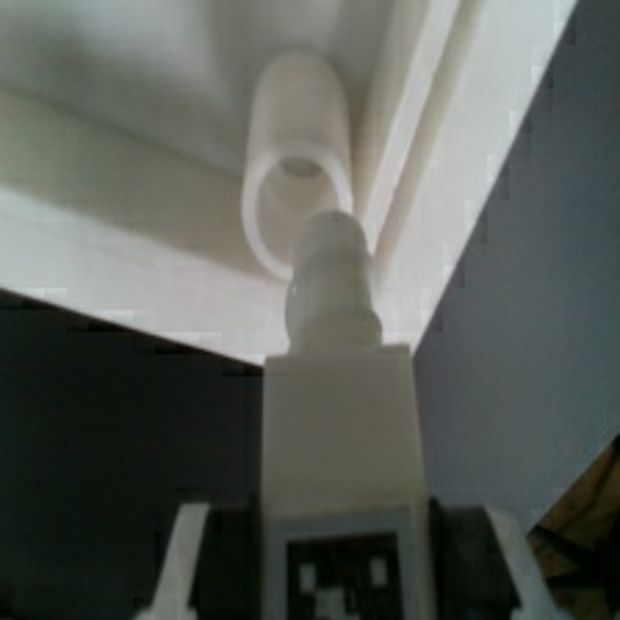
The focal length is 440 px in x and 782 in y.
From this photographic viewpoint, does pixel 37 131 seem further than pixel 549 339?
No

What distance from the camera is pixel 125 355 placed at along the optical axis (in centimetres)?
20.3

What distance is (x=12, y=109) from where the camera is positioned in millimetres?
142

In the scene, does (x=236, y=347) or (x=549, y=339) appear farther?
(x=549, y=339)

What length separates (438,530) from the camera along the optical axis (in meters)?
0.077

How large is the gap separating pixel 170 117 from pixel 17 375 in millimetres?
124

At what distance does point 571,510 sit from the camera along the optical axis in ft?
4.296

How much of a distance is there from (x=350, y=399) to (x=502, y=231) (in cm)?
11.7

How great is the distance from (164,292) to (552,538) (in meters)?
1.497

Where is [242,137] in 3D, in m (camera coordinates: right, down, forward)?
(-0.025, -0.032, 0.150)

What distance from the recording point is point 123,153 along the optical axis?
149 millimetres

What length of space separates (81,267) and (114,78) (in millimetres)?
36

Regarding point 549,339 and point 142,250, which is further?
point 549,339

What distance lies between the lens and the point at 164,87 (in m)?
0.142

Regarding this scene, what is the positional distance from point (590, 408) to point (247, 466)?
0.179 meters

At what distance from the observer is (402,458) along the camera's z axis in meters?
0.076

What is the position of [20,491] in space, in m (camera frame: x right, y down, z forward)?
(-0.172, 0.061, 0.256)

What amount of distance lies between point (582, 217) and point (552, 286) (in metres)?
0.022

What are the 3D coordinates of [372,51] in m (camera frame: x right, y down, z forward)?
(0.018, -0.045, 0.138)

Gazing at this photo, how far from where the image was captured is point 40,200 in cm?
13.2

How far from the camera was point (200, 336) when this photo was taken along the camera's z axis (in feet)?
0.506
